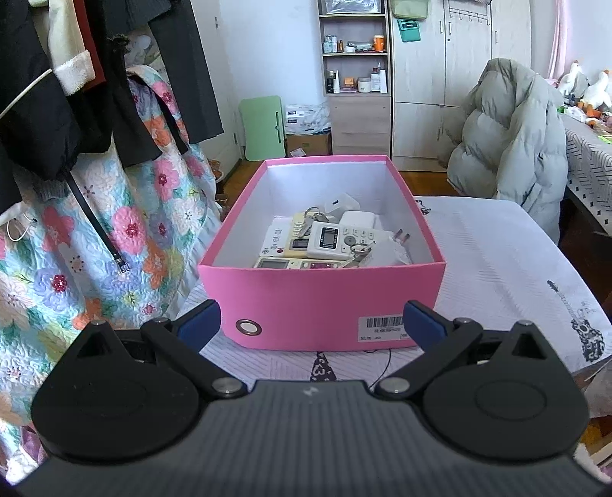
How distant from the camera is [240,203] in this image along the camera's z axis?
34.0cm

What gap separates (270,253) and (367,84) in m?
1.904

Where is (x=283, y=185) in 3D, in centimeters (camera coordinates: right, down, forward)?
(-4.2, -8.8, 48.0)

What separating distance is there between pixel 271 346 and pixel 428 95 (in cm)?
204.9

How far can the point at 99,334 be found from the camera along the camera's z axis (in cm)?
7.1

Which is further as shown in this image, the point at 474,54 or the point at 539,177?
the point at 474,54

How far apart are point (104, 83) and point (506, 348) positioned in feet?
2.727

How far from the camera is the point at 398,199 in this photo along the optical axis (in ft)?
1.203

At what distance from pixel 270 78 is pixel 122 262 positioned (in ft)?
6.526

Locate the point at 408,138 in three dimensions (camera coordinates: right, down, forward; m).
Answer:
(0.752, -0.741, 1.967)

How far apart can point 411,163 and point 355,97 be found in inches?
26.34

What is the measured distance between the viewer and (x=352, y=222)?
427 millimetres

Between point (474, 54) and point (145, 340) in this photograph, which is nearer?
point (145, 340)

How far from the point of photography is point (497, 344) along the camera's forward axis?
0.245ft

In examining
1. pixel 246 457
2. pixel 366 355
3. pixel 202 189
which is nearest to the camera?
pixel 246 457

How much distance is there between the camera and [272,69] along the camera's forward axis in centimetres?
206.8

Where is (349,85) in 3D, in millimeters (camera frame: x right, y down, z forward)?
(310, -1148, 1925)

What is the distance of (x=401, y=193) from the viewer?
1.148ft

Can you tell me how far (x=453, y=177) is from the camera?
42.63 inches

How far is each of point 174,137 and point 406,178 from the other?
5.382 ft

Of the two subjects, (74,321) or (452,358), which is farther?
(74,321)

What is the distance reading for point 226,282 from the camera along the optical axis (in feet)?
0.755

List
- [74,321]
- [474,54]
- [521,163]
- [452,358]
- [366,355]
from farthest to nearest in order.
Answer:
[474,54] → [521,163] → [74,321] → [366,355] → [452,358]
